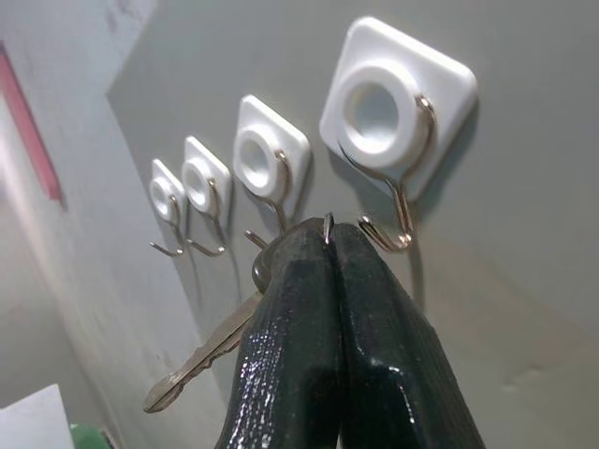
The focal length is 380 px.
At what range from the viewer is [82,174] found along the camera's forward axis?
456 millimetres

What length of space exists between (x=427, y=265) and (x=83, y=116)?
0.370 metres

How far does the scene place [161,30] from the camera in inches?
8.04

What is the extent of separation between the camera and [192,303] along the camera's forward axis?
1.042ft

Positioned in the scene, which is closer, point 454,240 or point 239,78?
point 454,240

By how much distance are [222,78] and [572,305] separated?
159 mm

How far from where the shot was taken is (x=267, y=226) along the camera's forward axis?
189 millimetres

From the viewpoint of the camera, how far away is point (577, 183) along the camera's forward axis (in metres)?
0.087

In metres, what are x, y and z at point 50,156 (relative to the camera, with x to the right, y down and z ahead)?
(-0.383, -0.096, 0.584)

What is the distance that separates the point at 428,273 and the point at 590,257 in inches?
1.79

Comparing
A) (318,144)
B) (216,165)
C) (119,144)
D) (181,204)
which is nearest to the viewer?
(318,144)

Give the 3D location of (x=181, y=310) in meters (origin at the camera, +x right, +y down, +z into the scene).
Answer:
(-0.109, 0.085, 0.352)

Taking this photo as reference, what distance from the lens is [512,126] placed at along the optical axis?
0.093 meters

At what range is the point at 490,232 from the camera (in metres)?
0.105

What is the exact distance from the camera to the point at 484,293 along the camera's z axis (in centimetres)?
11.3

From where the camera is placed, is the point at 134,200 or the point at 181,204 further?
the point at 134,200

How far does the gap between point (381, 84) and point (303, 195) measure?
0.211 feet

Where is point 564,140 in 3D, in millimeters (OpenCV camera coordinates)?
(61, -18, 86)

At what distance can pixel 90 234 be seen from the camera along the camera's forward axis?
556 mm

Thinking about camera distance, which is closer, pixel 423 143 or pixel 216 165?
pixel 423 143

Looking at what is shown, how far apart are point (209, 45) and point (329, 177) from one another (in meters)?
0.089

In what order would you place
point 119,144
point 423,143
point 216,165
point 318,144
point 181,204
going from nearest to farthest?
point 423,143, point 318,144, point 216,165, point 181,204, point 119,144

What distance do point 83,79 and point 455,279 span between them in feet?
1.147
